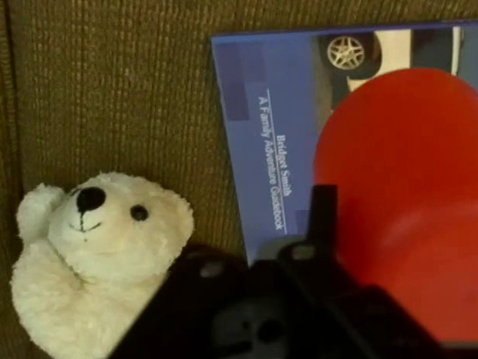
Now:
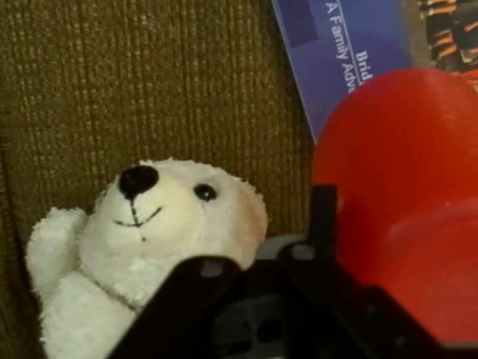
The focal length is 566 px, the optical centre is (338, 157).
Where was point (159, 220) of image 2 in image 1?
[98, 231]
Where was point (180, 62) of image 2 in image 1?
[149, 107]
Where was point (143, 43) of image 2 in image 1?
[124, 87]
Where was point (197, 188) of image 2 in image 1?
[134, 209]
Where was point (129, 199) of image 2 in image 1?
[80, 213]
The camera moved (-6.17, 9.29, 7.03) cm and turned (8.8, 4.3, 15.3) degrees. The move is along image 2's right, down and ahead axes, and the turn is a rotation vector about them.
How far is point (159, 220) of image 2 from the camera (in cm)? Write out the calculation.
Same point in image 1: (98, 231)
Lens distortion: small
With the camera's turn undone = (98, 231) rotated by (-8.8, -4.3, -15.3) degrees = (78, 398)
Disparity in y = 398 - 220 = 178 px
Pixels from centre = 398 - 157 = 241 px
Depth = (focal length · move down - pixels from centre · move ahead) / disparity = (566 · 9.29 - 241 · 7.03) / 178 = (5258.14 - 1694.23) / 178 = 3563.91 / 178 = 20.0 cm
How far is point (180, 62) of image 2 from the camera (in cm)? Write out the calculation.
Same point in image 1: (149, 107)
Lens distortion: small
With the camera's turn undone = (149, 107) rotated by (-8.8, -4.3, -15.3) degrees = (105, 252)
Disparity in y = 252 - 62 = 190 px
Pixels from centre = 252 - 157 = 95 px
Depth = (focal length · move down - pixels from centre · move ahead) / disparity = (566 · 9.29 - 95 · 7.03) / 190 = (5258.14 - 667.85) / 190 = 4590.29 / 190 = 24.2 cm
